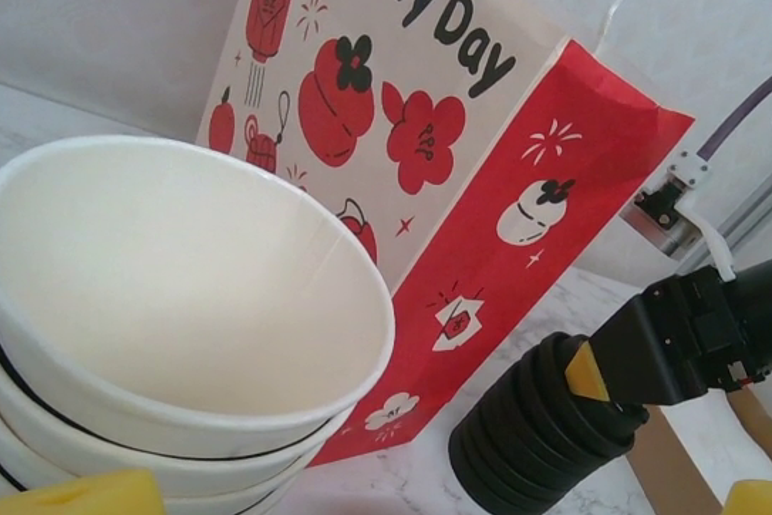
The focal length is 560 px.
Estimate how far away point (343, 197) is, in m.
0.251
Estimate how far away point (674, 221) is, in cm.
31.3
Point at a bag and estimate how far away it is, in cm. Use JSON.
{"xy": [447, 120], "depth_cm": 20.7}
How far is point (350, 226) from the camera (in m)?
0.248
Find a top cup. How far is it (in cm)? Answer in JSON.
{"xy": [181, 300], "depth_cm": 17.1}
